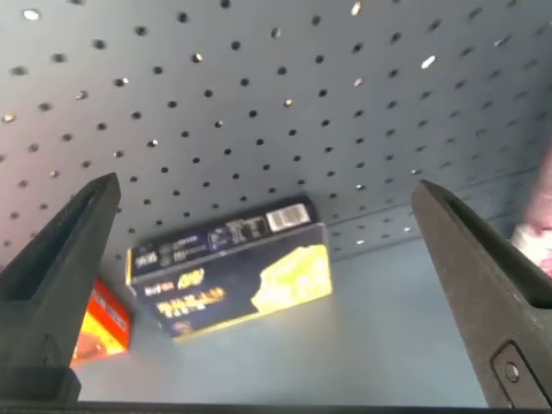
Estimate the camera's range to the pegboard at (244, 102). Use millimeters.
262 millimeters
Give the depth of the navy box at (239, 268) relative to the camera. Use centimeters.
31.0 centimeters
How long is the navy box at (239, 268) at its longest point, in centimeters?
16.0 centimeters
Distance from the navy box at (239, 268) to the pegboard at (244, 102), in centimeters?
13.0 centimeters
